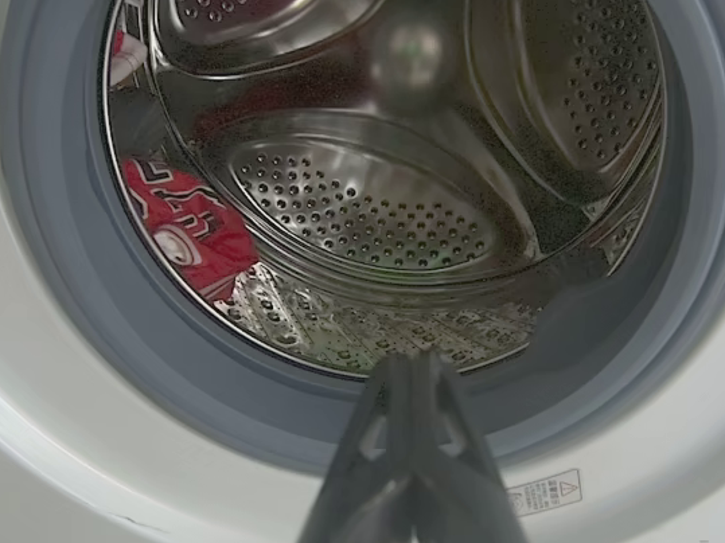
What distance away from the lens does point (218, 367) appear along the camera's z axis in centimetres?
40.3

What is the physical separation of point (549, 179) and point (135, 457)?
47.3 centimetres

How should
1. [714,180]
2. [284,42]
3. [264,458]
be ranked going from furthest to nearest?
[284,42] > [264,458] > [714,180]

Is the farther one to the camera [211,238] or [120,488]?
[211,238]

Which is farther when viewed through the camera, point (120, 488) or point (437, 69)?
point (437, 69)

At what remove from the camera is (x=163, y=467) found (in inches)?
16.01

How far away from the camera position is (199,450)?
399mm

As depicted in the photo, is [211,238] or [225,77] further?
[225,77]

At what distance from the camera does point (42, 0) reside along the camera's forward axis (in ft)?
0.957

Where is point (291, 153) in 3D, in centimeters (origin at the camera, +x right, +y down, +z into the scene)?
(-7.3, -12.0, 71.5)

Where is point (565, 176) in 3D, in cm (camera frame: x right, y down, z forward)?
(20.6, -9.6, 67.4)

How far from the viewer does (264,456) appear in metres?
0.389

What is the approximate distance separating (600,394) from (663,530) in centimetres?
9.7

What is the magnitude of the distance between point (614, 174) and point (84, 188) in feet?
1.607

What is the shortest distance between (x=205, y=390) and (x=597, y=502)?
0.783ft

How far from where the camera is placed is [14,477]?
397 mm

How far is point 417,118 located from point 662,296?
1.344 ft

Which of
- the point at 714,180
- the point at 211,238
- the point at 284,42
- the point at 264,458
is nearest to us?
the point at 714,180

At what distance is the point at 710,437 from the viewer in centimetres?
34.1

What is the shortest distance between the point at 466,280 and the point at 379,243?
0.105 m

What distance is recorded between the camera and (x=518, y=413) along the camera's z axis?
0.365 meters

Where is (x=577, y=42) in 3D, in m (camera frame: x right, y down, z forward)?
(0.197, -0.210, 0.617)

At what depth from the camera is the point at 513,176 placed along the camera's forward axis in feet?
2.252
